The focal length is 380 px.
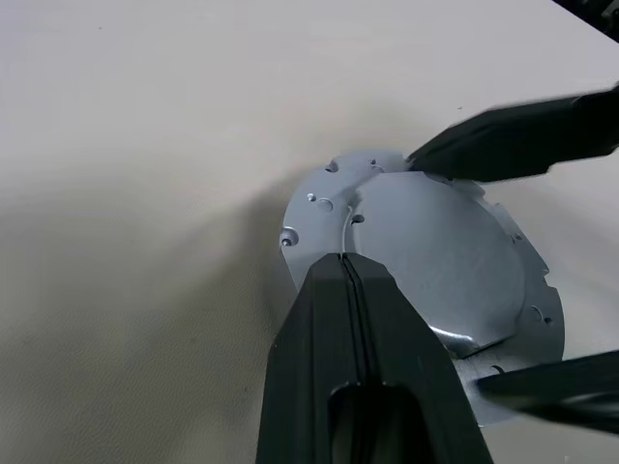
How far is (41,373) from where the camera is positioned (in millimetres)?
97

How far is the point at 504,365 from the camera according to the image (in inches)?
4.07

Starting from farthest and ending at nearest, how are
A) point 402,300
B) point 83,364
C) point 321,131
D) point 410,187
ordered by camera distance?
1. point 321,131
2. point 410,187
3. point 83,364
4. point 402,300

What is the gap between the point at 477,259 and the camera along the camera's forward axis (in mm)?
120

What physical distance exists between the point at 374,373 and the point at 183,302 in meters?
0.078

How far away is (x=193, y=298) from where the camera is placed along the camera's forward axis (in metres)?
0.119

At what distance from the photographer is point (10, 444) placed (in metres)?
0.088

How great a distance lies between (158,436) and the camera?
97 millimetres

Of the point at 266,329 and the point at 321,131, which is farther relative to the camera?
the point at 321,131

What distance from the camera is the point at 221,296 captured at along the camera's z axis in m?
0.122

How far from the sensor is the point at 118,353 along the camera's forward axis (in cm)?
10.5

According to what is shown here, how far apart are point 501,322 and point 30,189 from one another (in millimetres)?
154

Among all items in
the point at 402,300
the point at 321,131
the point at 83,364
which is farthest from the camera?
the point at 321,131

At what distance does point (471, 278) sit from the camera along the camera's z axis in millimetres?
115

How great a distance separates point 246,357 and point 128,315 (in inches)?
1.46

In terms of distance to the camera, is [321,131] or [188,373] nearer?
[188,373]

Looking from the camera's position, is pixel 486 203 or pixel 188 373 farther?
pixel 486 203

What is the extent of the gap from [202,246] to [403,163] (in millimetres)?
79

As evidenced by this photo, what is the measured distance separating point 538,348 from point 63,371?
134mm

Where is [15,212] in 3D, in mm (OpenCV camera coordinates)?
(-92, -7, 117)

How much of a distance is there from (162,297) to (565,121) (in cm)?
13.8

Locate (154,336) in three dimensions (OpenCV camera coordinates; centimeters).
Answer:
(-4.5, 3.0, 11.0)

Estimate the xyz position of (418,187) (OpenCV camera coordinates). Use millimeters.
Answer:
(38, -17, 131)
